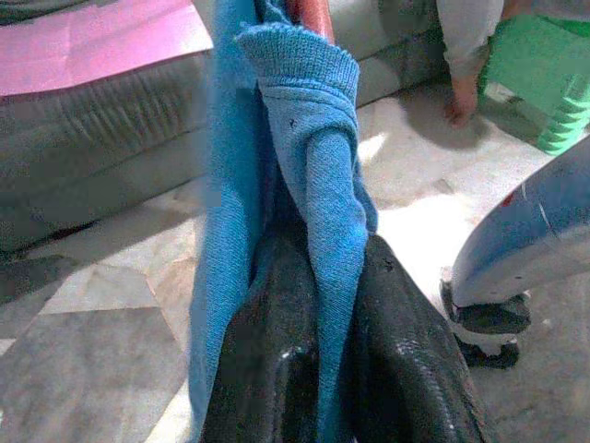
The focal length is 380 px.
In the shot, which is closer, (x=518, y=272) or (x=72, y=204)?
(x=518, y=272)

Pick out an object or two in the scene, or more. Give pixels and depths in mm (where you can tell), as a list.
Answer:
- knit [319, 212]: 70 mm
- green stool [535, 83]: 983 mm
- red hanger [310, 14]

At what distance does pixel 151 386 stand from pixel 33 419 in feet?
0.846

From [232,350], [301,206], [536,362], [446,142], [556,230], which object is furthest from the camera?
[446,142]

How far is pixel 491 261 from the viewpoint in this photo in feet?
1.267

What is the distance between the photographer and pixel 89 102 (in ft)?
2.409

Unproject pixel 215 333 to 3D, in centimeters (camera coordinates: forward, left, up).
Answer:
(7.9, 1.7, -2.4)

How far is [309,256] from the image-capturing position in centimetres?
7.2

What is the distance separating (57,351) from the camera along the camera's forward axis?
859mm

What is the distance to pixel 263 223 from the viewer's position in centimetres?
9.6

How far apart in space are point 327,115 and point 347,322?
3.9 centimetres

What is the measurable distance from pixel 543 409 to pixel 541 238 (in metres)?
0.519

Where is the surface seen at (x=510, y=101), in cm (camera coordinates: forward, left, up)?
(112.5, -64.8, 36.6)

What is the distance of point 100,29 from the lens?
0.845 metres

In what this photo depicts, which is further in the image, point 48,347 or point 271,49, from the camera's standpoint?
point 48,347

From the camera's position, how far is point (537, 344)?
2.340ft

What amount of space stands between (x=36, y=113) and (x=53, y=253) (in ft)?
1.478

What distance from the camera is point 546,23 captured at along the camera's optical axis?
0.869m
